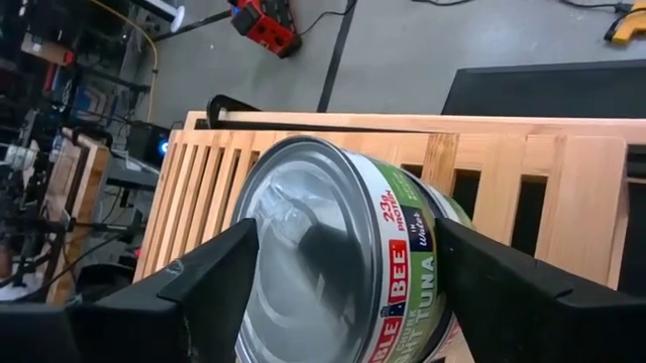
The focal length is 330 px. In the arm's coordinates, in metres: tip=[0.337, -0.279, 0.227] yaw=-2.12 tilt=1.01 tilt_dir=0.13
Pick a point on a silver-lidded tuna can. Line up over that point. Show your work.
Silver-lidded tuna can: at (343, 263)
Where the gripper would land: (352, 237)
Offset right in the picture ≈ 0.008 m, ignoring height (the point only appears left of the landing spot because of the viewpoint)
Offset up in the picture ≈ -0.010 m
Picture right, in the arm's axes = (cos(yaw), sin(yaw)) = (cos(-2.12), sin(-2.12)) = (-0.522, -0.853)
Picture up, in the arm's axes = (-sin(yaw), cos(yaw)) = (0.853, -0.522)
Move = offset right × picture right + offset up × picture up = 0.008 × (-0.522, -0.853) + (-0.010) × (0.853, -0.522) = (-0.013, -0.002) m
New position = tip + move = (0.337, -0.279) + (-0.013, -0.002) = (0.324, -0.281) m
Distance to move = √((-0.013)² + (-0.002)²) = 0.013 m
Lined up before moving (within 0.02 m)? 0.013 < 0.02, so yes
